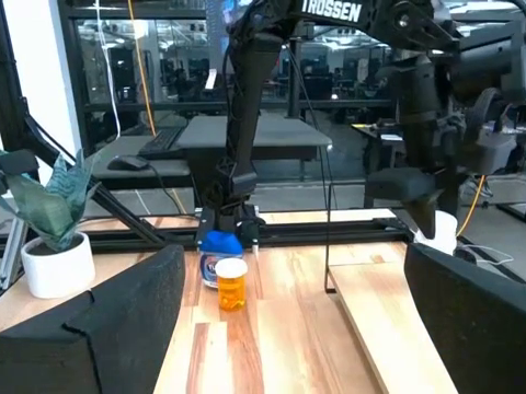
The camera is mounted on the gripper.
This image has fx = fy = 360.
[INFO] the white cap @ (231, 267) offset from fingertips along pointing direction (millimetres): 350
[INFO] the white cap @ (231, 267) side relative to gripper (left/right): left
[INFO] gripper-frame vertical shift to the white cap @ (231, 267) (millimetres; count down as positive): +220
